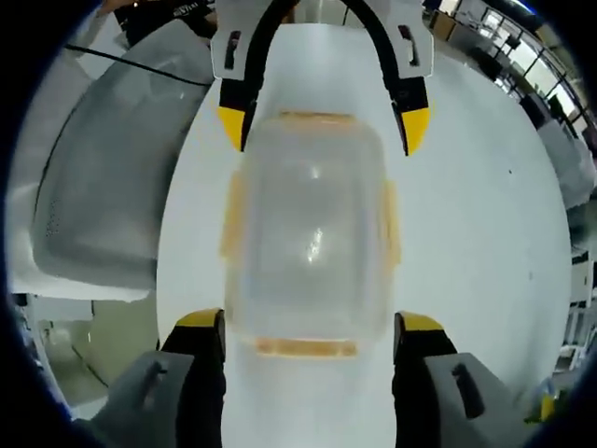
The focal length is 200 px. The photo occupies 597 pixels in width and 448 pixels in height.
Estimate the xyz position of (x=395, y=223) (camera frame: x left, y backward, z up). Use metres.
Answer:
(-0.098, -0.201, 0.004)

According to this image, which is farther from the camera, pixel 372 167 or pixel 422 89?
pixel 372 167

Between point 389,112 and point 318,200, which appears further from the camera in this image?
point 389,112

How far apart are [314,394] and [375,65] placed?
533mm

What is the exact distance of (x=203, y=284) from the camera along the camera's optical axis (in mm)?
186

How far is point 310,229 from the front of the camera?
209mm

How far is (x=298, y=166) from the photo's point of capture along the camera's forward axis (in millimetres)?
217

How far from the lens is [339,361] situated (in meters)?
0.167

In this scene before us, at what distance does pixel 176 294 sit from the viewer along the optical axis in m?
0.182

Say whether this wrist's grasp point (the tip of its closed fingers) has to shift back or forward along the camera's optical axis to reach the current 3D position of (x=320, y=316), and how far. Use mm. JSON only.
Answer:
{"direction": "forward", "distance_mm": 53}

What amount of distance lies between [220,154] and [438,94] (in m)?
0.422

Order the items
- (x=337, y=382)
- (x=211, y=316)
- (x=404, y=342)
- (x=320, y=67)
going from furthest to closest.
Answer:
(x=320, y=67), (x=337, y=382), (x=211, y=316), (x=404, y=342)

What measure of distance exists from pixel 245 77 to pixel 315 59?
307 mm

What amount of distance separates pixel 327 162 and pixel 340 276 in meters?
0.126

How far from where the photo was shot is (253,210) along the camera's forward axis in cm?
20.6

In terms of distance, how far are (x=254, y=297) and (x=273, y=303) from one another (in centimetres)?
2.1

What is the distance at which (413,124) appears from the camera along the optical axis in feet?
0.333

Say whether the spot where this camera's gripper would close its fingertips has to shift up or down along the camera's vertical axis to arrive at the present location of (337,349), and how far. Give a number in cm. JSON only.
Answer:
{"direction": "down", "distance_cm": 6.8}

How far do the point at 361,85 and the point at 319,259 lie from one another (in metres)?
0.286

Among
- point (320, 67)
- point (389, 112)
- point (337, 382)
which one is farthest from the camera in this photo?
point (320, 67)

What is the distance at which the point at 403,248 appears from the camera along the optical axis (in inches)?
7.64

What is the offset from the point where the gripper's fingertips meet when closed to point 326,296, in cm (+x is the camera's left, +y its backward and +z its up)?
(-1.0, -5.6, -1.2)

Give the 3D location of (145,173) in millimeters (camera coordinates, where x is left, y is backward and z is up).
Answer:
(239, -215, 80)

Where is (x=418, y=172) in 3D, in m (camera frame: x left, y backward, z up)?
(-0.144, -0.217, 0.070)

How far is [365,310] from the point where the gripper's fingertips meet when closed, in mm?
77

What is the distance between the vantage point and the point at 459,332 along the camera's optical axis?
0.167 meters

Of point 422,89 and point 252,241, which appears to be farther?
point 252,241
